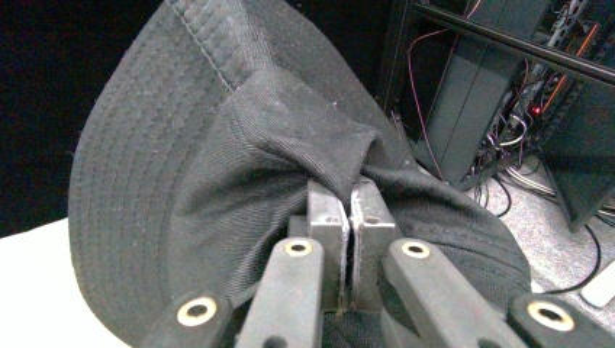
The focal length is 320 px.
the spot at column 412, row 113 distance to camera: 1.49 m
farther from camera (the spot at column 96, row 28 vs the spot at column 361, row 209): the spot at column 96, row 28
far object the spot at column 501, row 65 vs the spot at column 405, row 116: the spot at column 405, row 116
